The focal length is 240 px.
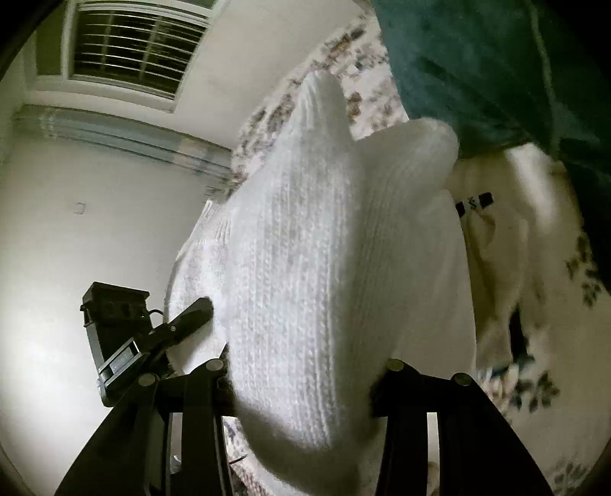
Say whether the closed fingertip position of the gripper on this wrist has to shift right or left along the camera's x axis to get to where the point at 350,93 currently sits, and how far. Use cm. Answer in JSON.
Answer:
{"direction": "right", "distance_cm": 9.1}

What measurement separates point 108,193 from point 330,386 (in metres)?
2.040

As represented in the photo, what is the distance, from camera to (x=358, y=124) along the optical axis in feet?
0.997

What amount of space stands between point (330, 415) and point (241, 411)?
0.116 feet

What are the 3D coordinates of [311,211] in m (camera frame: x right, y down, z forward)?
(0.005, -0.017, 0.084)

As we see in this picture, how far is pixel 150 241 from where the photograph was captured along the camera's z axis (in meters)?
1.555

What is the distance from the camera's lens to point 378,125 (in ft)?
0.883

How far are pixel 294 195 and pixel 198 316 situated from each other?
0.140 meters

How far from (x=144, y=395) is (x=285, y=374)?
0.057m

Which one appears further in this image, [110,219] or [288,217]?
[110,219]

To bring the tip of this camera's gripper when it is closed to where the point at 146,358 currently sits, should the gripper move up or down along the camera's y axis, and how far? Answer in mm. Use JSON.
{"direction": "down", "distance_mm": 40}

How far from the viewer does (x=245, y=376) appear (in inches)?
3.18

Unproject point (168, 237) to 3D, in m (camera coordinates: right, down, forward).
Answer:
(-1.027, -0.170, 1.653)

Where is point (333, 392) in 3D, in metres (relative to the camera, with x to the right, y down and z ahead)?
(0.012, 0.046, 0.071)

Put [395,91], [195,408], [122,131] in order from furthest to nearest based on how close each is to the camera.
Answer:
1. [122,131]
2. [395,91]
3. [195,408]

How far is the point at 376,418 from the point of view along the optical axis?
0.075 meters

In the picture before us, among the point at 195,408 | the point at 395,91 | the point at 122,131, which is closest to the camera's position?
the point at 195,408

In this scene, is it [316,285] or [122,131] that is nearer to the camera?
[316,285]

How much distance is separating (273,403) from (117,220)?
194.2 cm

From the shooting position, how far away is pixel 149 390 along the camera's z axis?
6.7 cm

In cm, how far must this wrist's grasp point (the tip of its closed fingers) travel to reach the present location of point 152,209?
190.6

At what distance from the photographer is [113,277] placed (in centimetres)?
136.9

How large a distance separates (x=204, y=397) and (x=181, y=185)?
2.031m

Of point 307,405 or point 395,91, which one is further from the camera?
point 395,91

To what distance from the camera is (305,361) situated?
2.93 inches

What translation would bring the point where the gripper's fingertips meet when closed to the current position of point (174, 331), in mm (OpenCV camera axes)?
(-98, 20, 29)

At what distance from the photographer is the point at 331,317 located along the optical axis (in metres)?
0.077
